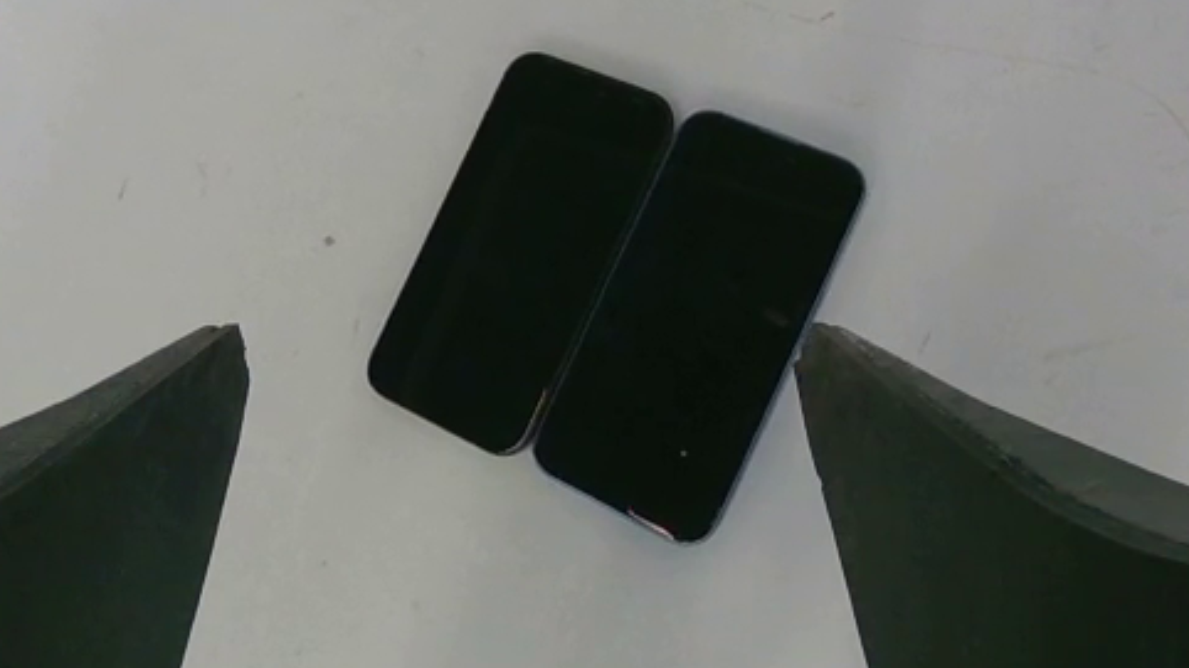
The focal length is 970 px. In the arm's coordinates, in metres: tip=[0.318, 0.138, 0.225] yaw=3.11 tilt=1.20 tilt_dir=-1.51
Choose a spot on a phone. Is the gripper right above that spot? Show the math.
Phone: pixel (659, 403)
Spot straight below the gripper: (667, 450)
Offset right in the picture ≈ -0.003 m
Offset up in the picture ≈ 0.017 m
Picture right, in the arm's axes = (cos(yaw), sin(yaw)) = (cos(3.11), sin(3.11)) = (-1.000, 0.032)
Picture up, in the arm's axes = (-sin(yaw), cos(yaw)) = (-0.032, -1.000)
Move = offset right × picture right + offset up × picture up = -0.003 × (-1.000, 0.032) + 0.017 × (-0.032, -1.000) = (0.002, -0.017) m
New position = tip + move = (0.318, 0.138) + (0.002, -0.017) = (0.320, 0.121) m
Length of the move = √(0.002² + (-0.017)²) = 0.017 m
Lined up (within 0.02 m)? 0.017 < 0.02, so yes
